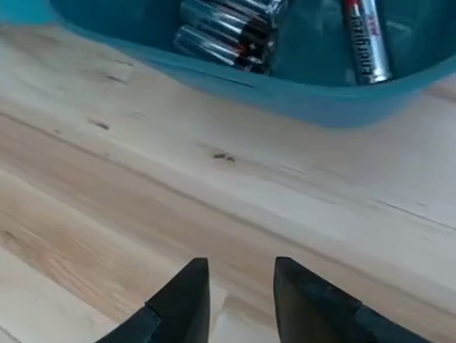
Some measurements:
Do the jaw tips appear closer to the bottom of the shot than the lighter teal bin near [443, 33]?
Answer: yes
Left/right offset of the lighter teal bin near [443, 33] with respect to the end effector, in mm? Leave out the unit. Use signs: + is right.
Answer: 81
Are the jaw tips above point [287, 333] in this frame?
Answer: yes
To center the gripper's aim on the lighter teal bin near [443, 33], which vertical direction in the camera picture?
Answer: up
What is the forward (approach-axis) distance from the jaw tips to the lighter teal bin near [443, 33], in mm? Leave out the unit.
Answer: 60
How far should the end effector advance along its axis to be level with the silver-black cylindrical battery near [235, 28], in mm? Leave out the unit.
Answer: 91
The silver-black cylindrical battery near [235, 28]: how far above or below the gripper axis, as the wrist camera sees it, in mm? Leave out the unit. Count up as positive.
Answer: 74
